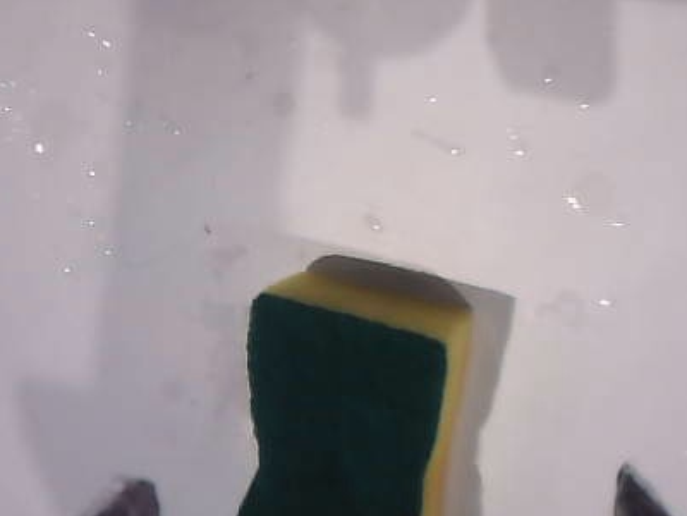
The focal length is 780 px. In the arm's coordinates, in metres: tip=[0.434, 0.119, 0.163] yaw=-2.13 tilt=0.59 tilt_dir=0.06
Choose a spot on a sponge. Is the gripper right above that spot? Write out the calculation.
Sponge: pixel (358, 343)
Where the gripper would land: (623, 256)
Offset right in the image ≈ -0.074 m
Offset up in the image ≈ -0.027 m
Image right, in the arm's axes = (cos(yaw), sin(yaw)) = (cos(-2.13), sin(-2.13)) = (-0.531, -0.848)
Image up, in the arm's axes = (-sin(yaw), cos(yaw)) = (0.848, -0.531)
Move = offset right * image right + offset up * image up = -0.074 * (-0.531, -0.848) + (-0.027) * (0.848, -0.531) = (0.016, 0.077) m
Goal = tip + move = (0.434, 0.119) + (0.016, 0.077) = (0.450, 0.196) m
Distance to move = sqrt(0.016^2 + 0.077^2) = 0.079 m
Lined up (within 0.02 m)? 0.079 >= 0.02, so no
